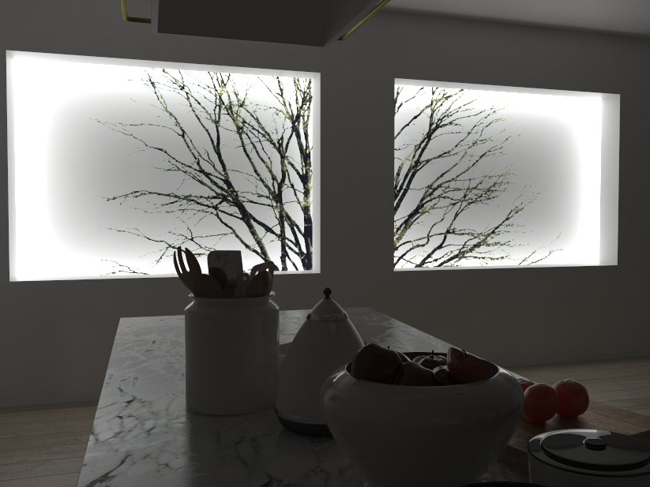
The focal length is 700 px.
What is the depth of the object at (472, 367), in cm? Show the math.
Endpoints: (446, 354), (491, 374)
Real size ~ 6.4 cm
Size in pixels = sqrt((491 - 446)**2 + (374 - 354)**2) = 49 px
Distance from the camera = focal length * real size / size in pixels = 700 * 6.4 / 49 = 91.4 cm
